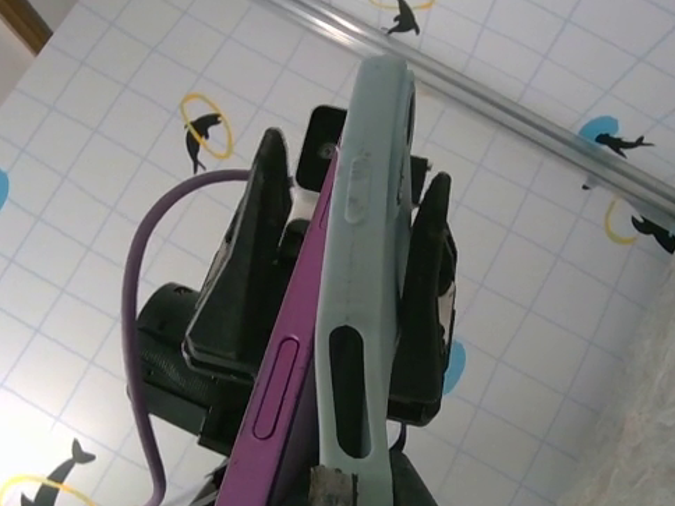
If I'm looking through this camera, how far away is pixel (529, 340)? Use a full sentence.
The z-distance from the camera to pixel (529, 340) is 0.758 m.

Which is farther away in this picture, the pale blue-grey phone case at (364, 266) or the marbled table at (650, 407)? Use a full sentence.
Comparing the pale blue-grey phone case at (364, 266) with the marbled table at (650, 407), the object at greater depth is the marbled table.

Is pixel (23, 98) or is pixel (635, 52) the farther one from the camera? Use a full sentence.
When pixel (23, 98) and pixel (635, 52) are compared by camera distance, the farther is pixel (23, 98).

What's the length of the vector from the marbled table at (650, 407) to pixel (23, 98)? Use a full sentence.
In the real scene, the marbled table at (650, 407) and pixel (23, 98) are separated by 0.929 m, point to point.

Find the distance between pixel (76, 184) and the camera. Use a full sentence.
The z-distance from the camera to pixel (76, 184) is 0.794 m.

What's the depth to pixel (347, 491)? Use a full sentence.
From the viewpoint of this photo, pixel (347, 491) is 0.073 m away.

